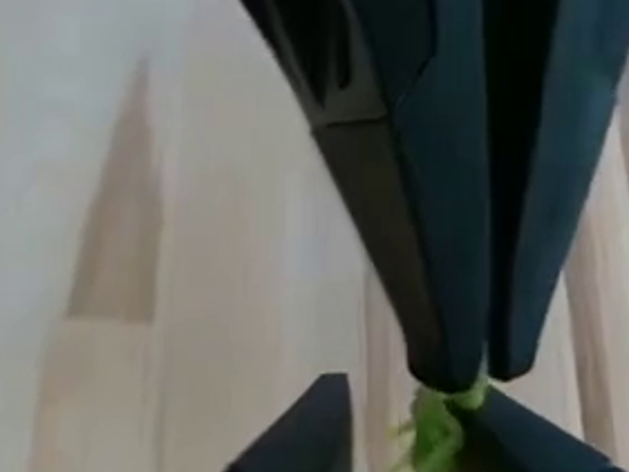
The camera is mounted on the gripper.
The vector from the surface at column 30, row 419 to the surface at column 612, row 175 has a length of 11.4 inches.
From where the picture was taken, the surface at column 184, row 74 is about 12.6 inches away.
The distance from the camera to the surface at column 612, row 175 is 14.4 inches.
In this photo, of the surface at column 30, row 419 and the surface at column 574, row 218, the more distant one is the surface at column 30, row 419.
